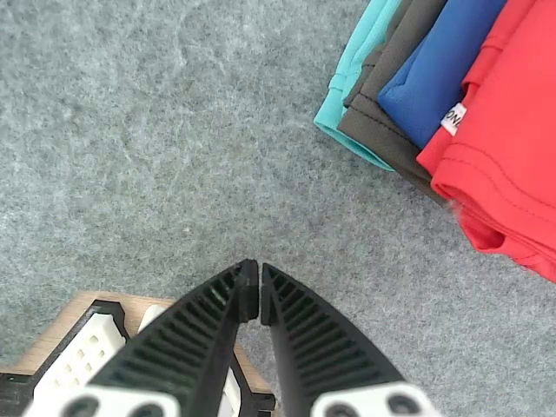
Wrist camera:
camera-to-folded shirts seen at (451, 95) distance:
0.16 m.
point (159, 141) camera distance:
0.20 m.
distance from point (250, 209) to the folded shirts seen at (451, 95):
0.11 m.
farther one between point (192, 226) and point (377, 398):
Point (192, 226).
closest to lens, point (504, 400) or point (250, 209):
Point (250, 209).
